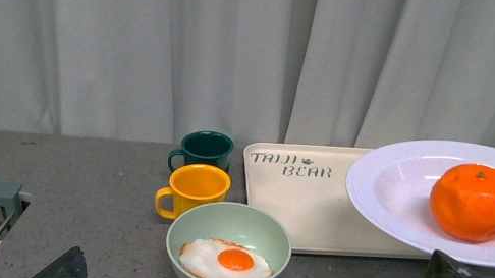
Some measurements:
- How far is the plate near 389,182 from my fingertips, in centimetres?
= 42.7
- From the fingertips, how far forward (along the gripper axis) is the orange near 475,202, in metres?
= 0.260
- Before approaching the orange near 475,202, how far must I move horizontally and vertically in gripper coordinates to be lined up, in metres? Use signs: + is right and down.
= (0.248, 0.145)
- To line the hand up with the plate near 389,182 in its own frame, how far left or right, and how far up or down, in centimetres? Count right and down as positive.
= (19.7, 16.7)
